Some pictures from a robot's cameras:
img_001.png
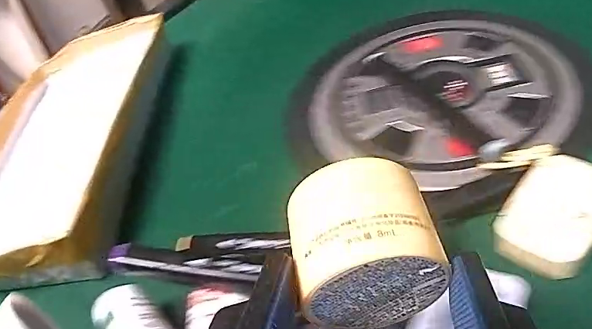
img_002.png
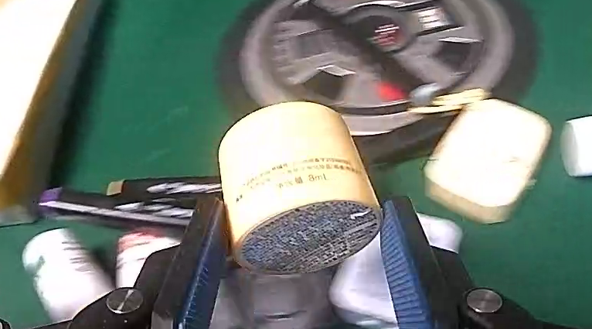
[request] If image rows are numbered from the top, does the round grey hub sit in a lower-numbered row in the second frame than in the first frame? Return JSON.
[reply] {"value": "yes"}
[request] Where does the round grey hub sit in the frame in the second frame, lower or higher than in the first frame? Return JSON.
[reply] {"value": "higher"}
